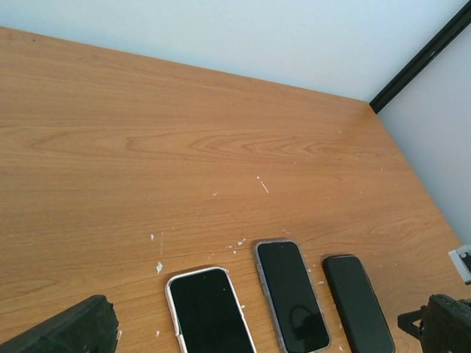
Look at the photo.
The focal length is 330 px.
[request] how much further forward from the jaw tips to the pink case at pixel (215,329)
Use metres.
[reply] 0.188
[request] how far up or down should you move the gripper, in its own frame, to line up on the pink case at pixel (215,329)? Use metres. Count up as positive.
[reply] -0.208
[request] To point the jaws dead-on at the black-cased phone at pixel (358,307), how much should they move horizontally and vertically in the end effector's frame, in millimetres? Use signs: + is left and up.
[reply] (-132, -270)
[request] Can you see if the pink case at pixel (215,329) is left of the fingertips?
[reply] yep
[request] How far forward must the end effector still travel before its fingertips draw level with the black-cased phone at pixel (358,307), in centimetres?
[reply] 28.7
